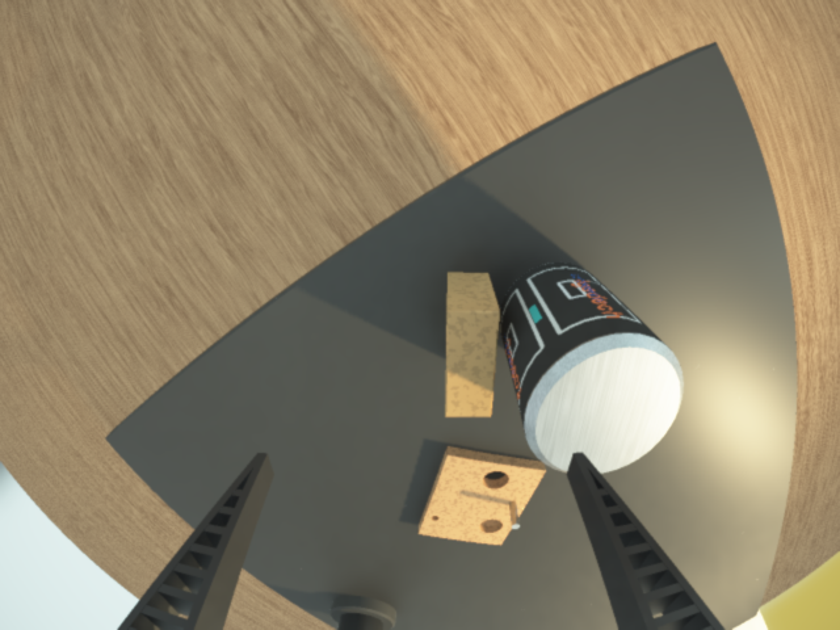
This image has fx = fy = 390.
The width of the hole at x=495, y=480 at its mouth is 2.2 centimetres.
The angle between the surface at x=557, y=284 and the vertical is 0°.
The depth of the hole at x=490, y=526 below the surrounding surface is 0.8 centimetres.
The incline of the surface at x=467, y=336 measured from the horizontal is 0°.
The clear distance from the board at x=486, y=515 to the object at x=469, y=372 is 7.8 centimetres.
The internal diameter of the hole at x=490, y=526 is 2.2 centimetres.
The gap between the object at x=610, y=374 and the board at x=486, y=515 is 8.7 centimetres.
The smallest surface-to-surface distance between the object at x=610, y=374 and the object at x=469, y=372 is 0.8 centimetres.
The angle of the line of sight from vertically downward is 23°.
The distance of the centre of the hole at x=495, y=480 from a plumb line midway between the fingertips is 15.4 centimetres.
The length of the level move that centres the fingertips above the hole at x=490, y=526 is 21.6 centimetres.
